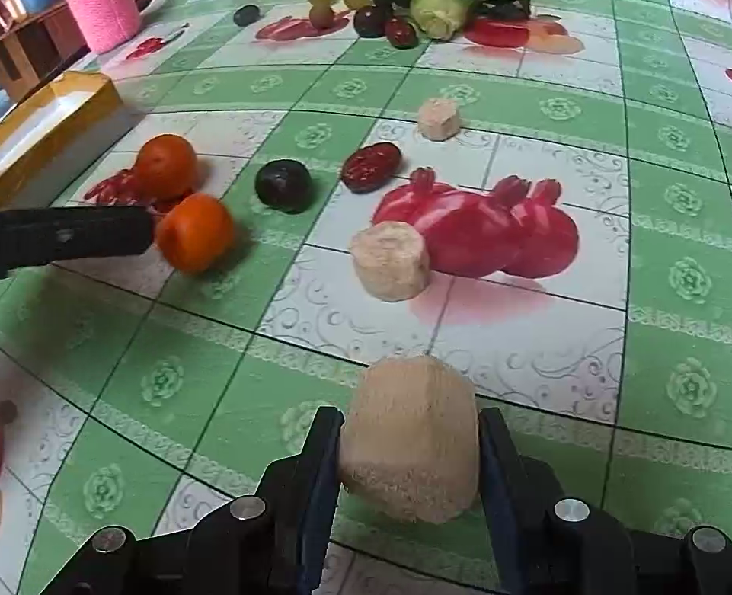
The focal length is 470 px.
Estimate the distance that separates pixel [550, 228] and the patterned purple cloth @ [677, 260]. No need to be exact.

patterned purple cloth not found

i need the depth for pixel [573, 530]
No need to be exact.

about 3 in

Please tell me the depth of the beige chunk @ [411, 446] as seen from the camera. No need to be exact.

about 4 in

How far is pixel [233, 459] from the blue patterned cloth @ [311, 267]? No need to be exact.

blue patterned cloth not found

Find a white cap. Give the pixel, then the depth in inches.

not in the image

